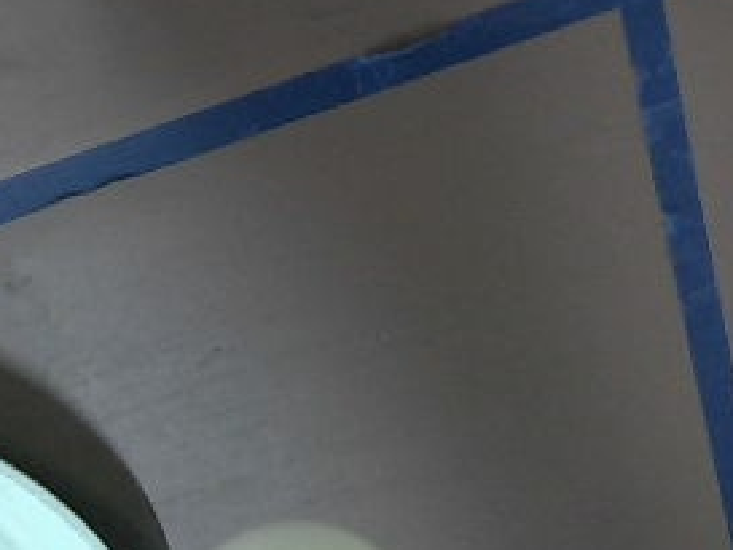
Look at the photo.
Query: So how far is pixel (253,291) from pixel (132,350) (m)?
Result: ~0.033 meters.
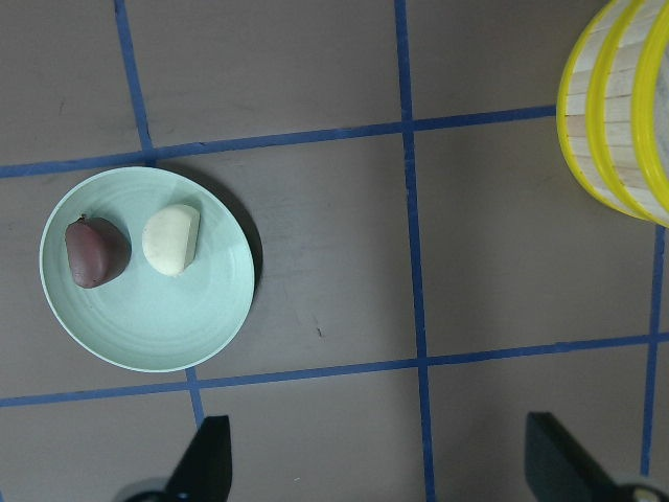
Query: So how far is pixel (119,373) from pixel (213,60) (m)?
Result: ~0.327 meters.
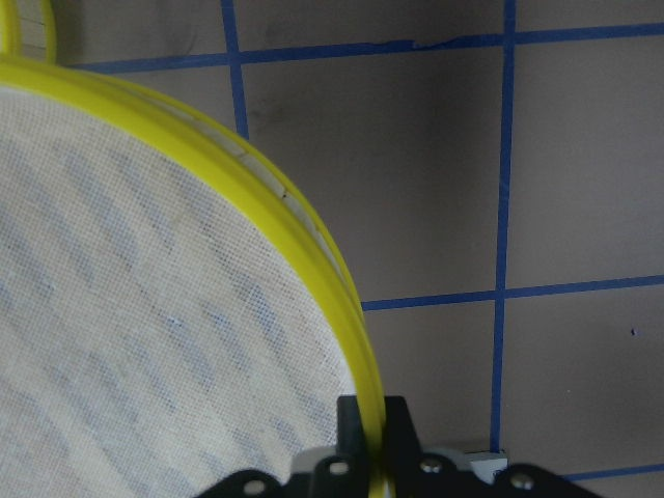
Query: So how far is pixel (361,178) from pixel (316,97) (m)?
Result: ~0.082 meters.
